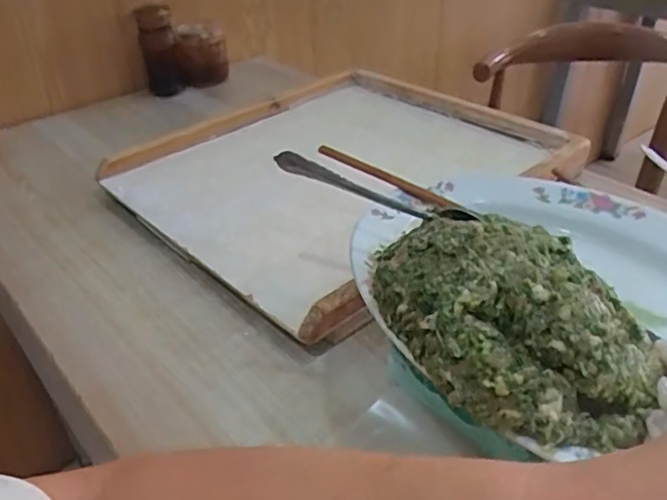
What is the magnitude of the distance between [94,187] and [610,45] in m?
0.978

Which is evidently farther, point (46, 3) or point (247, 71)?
point (247, 71)

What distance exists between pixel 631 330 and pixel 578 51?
0.937 meters

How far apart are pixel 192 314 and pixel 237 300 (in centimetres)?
4.2

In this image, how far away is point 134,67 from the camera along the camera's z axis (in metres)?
0.867

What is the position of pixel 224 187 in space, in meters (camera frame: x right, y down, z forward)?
(-0.120, -0.069, 0.643)

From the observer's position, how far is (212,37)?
876 millimetres

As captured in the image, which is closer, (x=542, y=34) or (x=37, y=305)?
(x=37, y=305)

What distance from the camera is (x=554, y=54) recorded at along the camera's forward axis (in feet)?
3.704

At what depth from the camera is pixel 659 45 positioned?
44.24 inches

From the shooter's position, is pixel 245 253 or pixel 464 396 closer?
pixel 464 396

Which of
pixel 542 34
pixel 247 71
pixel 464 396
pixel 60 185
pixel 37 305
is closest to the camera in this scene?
pixel 464 396

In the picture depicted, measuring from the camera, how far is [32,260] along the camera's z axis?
1.970 ft

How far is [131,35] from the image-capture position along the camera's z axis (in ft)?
2.630

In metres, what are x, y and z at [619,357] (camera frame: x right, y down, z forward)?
(0.147, 0.055, 0.299)

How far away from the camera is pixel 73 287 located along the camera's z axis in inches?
22.34

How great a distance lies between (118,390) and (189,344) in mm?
65

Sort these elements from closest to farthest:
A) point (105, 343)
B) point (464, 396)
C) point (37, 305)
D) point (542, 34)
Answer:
point (464, 396) → point (105, 343) → point (37, 305) → point (542, 34)

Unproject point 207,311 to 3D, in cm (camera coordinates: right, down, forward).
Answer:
(-11.2, 5.5, 52.2)

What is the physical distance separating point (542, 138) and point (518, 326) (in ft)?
1.562

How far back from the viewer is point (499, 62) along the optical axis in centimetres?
110.7

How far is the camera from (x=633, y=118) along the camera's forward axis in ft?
7.171

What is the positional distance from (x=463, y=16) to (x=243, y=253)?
1163mm
